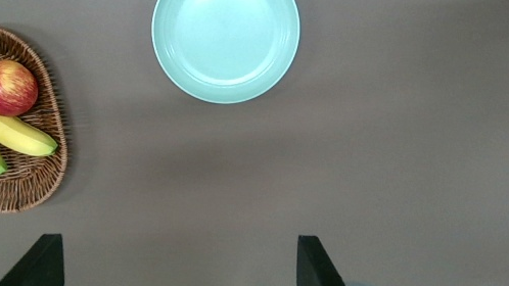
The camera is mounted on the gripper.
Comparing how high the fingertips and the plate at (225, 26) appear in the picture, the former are lower.
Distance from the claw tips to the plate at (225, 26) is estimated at 41cm.
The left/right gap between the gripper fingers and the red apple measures 25cm left.
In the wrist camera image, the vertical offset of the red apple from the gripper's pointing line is 4cm up.
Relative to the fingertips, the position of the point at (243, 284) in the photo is lower.
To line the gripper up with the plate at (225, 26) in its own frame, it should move 4cm right and 12cm up.
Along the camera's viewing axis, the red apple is 50cm out.
